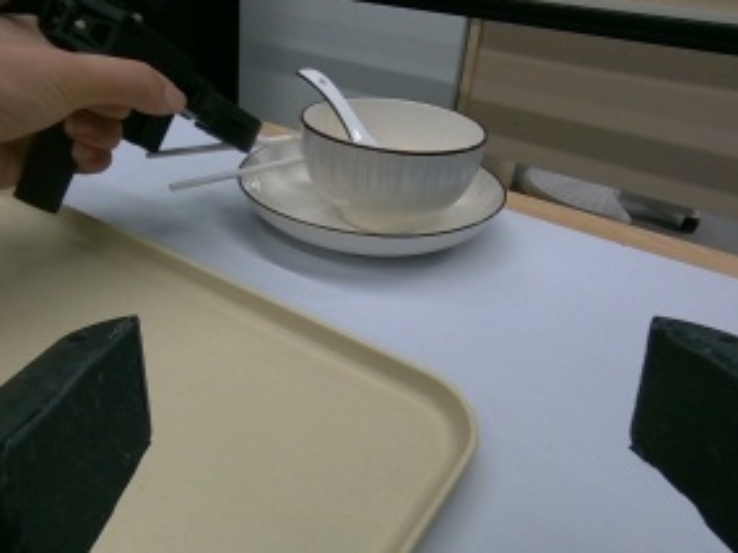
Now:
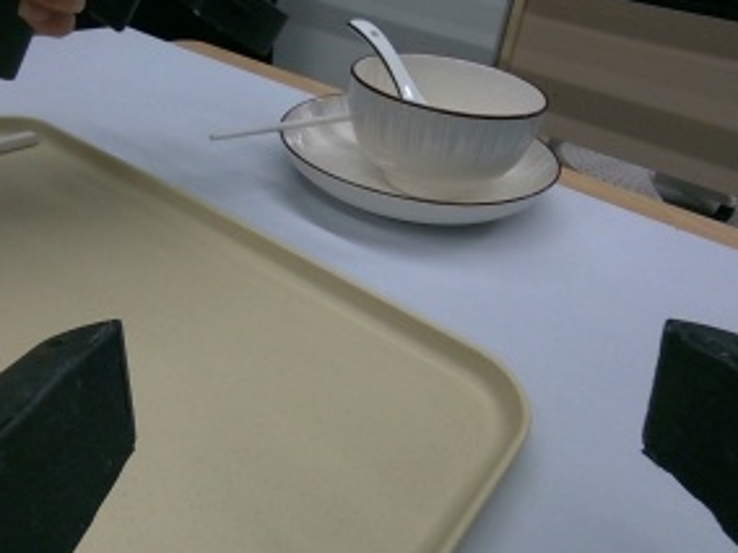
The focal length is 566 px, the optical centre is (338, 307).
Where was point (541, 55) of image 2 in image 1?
[500, 87]
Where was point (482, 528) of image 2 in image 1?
[434, 544]
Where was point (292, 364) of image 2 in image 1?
[251, 400]
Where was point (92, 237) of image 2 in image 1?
[57, 290]
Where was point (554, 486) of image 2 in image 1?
[504, 499]
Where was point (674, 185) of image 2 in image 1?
[639, 201]
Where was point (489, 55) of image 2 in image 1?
[449, 89]
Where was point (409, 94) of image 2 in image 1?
[358, 136]
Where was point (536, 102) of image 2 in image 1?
[476, 136]
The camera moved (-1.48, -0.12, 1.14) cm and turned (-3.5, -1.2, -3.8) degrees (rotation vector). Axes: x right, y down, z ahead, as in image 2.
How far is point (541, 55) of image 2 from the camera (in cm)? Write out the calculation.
Match in image 1: (500, 87)
Lens distortion: small
Without the rotation = (500, 87) rotated by (3.5, 1.2, 3.8) degrees = (533, 57)
Shift in x = 533 - 541 = -8 px, too small to triangulate
Estimated depth: about 131.6 cm
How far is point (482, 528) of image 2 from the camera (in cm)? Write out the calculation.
Match in image 1: (434, 544)
Lens distortion: small
Without the rotation = (434, 544) rotated by (3.5, 1.2, 3.8) degrees = (429, 511)
Shift in x = 429 - 482 = -53 px
Pixels from centre = 429 - 338 = 91 px
Depth = (focal length * move right - pixels from centre * move ahead) / shift = (566 * (-1.48) - 91 * 1.14) / (-53) = (-837.68 - 103.74) / (-53) = -941.42 / (-53) = 17.8 cm
